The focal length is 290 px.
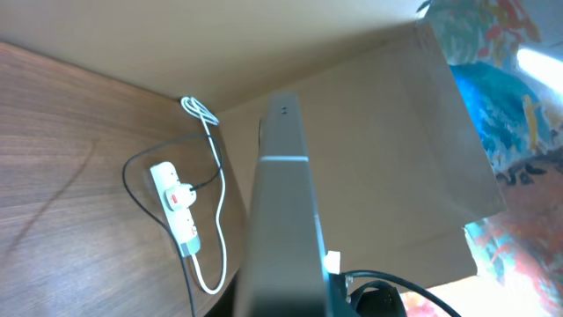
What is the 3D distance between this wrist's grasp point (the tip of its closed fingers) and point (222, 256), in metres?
0.696

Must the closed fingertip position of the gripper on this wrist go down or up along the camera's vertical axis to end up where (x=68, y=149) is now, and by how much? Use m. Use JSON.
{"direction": "up", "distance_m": 0.048}

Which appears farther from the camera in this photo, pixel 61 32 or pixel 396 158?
pixel 396 158

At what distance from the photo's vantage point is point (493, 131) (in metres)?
2.062

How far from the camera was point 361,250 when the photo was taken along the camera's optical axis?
0.906 metres

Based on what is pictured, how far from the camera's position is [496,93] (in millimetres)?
2046

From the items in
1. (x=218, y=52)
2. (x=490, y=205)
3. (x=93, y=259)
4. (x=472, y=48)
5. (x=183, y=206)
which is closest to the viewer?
(x=93, y=259)

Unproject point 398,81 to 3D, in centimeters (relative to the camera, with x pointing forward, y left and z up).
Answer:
(87.2, -35.7, 23.8)

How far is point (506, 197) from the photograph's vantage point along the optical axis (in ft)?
6.763

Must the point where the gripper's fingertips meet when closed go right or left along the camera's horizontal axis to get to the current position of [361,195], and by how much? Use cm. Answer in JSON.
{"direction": "right", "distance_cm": 25.2}

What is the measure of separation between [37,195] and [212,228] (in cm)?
42.4

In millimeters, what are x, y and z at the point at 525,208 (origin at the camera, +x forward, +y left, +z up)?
(2032, -1751, -354)

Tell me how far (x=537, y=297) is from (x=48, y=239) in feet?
9.228

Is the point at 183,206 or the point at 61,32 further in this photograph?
the point at 183,206

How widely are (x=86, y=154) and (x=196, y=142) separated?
0.372 metres

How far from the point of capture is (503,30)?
6.638 ft

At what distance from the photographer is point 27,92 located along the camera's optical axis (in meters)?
0.400

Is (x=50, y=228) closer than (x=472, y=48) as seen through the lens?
Yes

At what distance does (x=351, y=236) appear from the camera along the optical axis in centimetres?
91.1

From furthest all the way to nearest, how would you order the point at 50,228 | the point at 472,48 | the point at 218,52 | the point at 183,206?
the point at 472,48 > the point at 218,52 > the point at 183,206 > the point at 50,228

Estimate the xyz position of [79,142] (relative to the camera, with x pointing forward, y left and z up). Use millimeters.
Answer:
(451, 323, 27)

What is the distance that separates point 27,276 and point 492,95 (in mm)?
2577

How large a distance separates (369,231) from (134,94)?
756 mm

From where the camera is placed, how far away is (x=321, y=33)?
0.692 metres

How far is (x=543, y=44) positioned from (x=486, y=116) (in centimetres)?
60.3

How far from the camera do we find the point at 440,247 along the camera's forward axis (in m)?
0.866

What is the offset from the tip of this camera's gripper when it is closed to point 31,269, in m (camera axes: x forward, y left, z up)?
(0.236, 0.293, -0.096)
